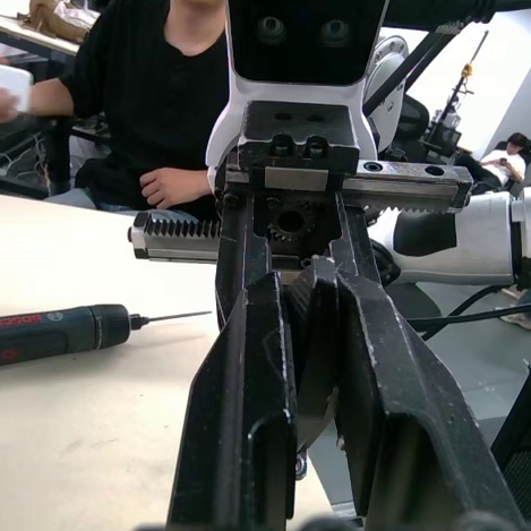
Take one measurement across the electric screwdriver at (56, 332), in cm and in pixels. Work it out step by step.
Actual size ≈ 3.4 cm
Opposite edges: (54, 312), (59, 353)
Apparent size = √((59 - 54)² + (353 - 312)²) = 41 px
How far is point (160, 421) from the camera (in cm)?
34.1
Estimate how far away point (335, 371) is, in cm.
8.0
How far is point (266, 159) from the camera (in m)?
0.13
